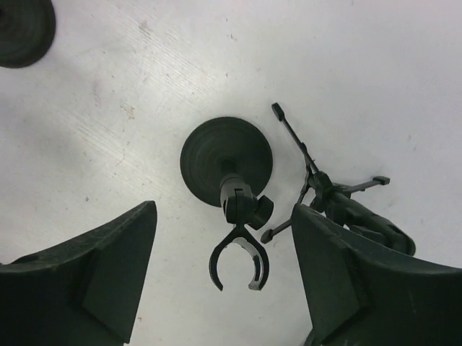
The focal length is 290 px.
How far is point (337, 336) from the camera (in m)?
0.089
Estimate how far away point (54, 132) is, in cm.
35.1
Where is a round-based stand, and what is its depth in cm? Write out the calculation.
Location: (228, 140)
Endpoints: (182, 173), (269, 146)
Size in pixels = √((269 − 182)² + (173 − 146)²) = 91 px
Real size ≈ 11.3 cm
Distance from the camera = focal length × real size / size in pixels = 290 × 11.3 / 91 = 36.0 cm
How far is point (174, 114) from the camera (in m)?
0.351
